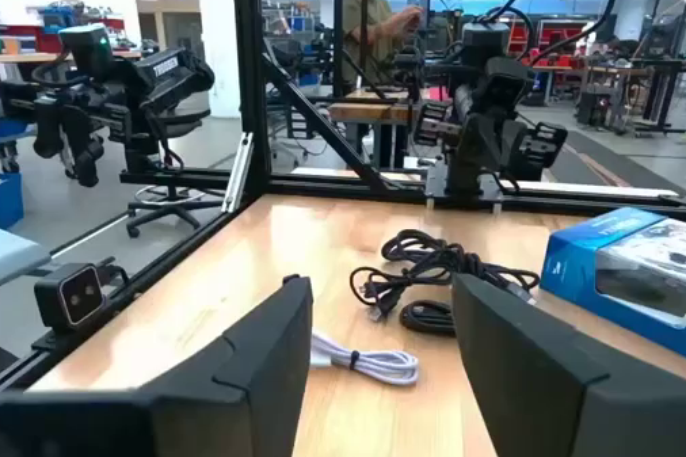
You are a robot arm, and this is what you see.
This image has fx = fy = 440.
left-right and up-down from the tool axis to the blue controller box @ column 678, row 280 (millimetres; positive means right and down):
278, 124
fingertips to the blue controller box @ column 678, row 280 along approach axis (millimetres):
238
